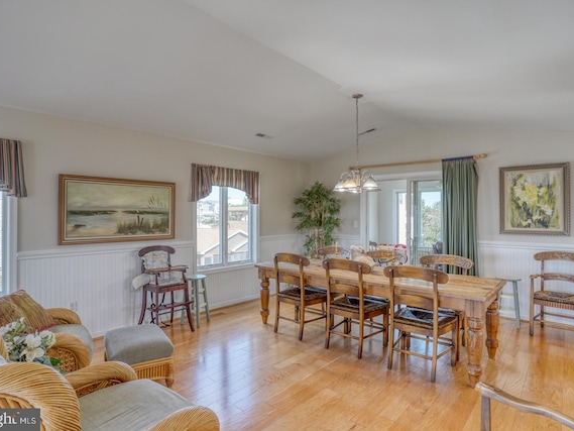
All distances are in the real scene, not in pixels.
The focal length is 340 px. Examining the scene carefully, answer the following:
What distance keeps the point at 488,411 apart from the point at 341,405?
1.48 meters

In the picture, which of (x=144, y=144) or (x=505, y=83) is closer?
(x=505, y=83)

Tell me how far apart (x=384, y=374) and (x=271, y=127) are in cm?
338

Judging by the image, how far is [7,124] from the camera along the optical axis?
132 inches

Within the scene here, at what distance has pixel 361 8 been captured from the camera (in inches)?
80.9

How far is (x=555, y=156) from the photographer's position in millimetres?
4307

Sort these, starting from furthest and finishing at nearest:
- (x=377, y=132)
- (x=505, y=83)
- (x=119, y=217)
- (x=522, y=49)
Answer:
(x=377, y=132), (x=119, y=217), (x=505, y=83), (x=522, y=49)

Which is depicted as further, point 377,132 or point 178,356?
point 377,132

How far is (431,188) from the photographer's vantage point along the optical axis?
537cm

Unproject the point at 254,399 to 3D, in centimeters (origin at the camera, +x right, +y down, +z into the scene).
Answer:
(-25, 142, 262)

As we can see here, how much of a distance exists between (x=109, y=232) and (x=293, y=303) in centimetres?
233

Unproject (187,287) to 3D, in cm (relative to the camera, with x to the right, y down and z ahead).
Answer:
(-125, 90, 426)

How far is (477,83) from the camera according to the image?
2.98m

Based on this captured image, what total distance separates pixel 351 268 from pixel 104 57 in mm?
2833

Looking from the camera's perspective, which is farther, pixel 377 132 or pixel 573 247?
pixel 377 132

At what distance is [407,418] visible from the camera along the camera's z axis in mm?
2349

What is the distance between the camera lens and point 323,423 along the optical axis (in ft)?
7.54

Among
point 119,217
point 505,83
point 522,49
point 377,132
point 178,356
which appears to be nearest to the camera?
point 522,49

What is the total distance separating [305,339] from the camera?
3.84 m

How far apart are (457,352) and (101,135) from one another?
448cm

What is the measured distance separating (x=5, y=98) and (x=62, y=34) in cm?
126

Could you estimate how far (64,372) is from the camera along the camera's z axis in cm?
220

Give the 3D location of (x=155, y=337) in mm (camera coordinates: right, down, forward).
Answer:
(-1079, 1006, 2803)
